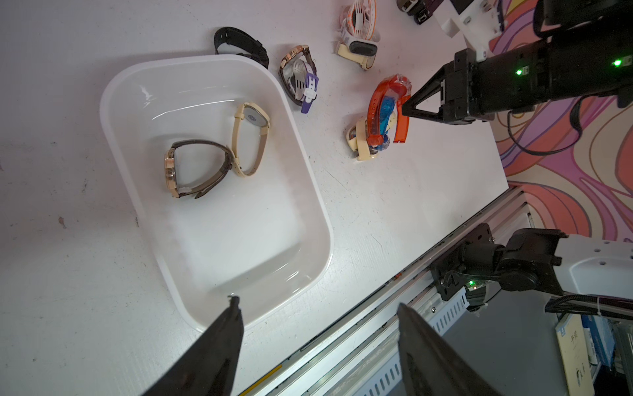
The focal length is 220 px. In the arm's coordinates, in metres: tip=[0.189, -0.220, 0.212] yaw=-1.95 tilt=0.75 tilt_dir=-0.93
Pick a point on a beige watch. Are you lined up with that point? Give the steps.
Beige watch: pixel (252, 136)
Where the gripper would land, going straight down: (246, 263)
Gap right in the picture ≈ 0.000 m
Gap up in the picture ≈ 0.152 m
Picture right, in the arm's axes = (cos(yaw), sin(yaw)) = (cos(-1.95), sin(-1.95)) = (-0.370, -0.929)
Picture up, in the arm's axes = (-sin(yaw), cos(yaw)) = (0.929, -0.370)
Move = gap right · picture right + gap up · picture up = 0.000 · (-0.370, -0.929) + 0.152 · (0.929, -0.370) = (0.141, -0.056) m
Goal = tip + move = (0.189, -0.220) + (0.141, -0.056) = (0.330, -0.276) m
Length of the move = √(0.141² + (-0.056)²) = 0.152 m
Lined up (within 0.02 m)? 0.152 ≥ 0.02, so no
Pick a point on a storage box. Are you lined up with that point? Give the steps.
Storage box: pixel (239, 233)
Where the gripper would land, going straight down: (246, 263)
Gap right in the picture ≈ -0.010 m
Gap up in the picture ≈ 0.034 m
Picture right, in the arm's axes = (cos(yaw), sin(yaw)) = (cos(-1.95), sin(-1.95)) = (-0.370, -0.929)
Picture up, in the arm's axes = (-sin(yaw), cos(yaw)) = (0.929, -0.370)
Move = gap right · picture right + gap up · picture up = -0.010 · (-0.370, -0.929) + 0.034 · (0.929, -0.370) = (0.035, -0.003) m
Goal = tip + move = (0.189, -0.220) + (0.035, -0.003) = (0.224, -0.223) m
Length of the move = √(0.035² + (-0.003)²) = 0.035 m
Lined up (within 0.02 m)? 0.035 ≥ 0.02, so no
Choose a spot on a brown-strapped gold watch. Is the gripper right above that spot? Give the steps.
Brown-strapped gold watch: pixel (195, 168)
Where the gripper would land, going straight down: (246, 263)
Gap right in the picture ≈ -0.063 m
Gap up in the picture ≈ 0.104 m
Picture right, in the arm's axes = (cos(yaw), sin(yaw)) = (cos(-1.95), sin(-1.95)) = (-0.370, -0.929)
Picture up, in the arm's axes = (-sin(yaw), cos(yaw)) = (0.929, -0.370)
Move = gap right · picture right + gap up · picture up = -0.063 · (-0.370, -0.929) + 0.104 · (0.929, -0.370) = (0.120, 0.020) m
Goal = tip + move = (0.189, -0.220) + (0.120, 0.020) = (0.309, -0.200) m
Length of the move = √(0.120² + 0.020²) = 0.122 m
Lined up (within 0.02 m)? 0.122 ≥ 0.02, so no
